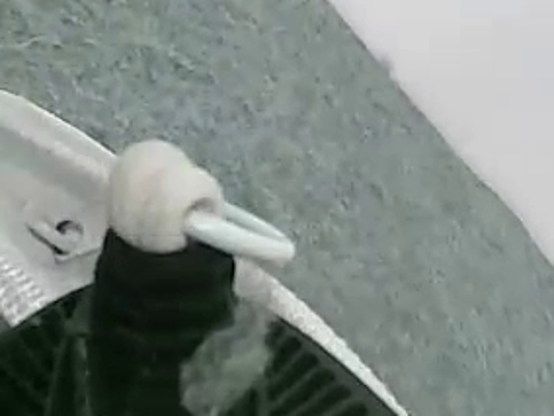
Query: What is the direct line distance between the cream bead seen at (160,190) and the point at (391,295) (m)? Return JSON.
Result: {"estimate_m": 0.327}
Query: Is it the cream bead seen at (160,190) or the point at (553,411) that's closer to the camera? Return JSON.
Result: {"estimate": "cream bead seen at (160,190)"}
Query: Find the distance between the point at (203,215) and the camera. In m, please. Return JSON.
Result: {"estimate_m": 0.119}
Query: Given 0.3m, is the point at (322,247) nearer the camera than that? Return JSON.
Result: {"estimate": false}
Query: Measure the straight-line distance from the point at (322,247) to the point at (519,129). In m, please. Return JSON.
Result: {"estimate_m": 0.174}
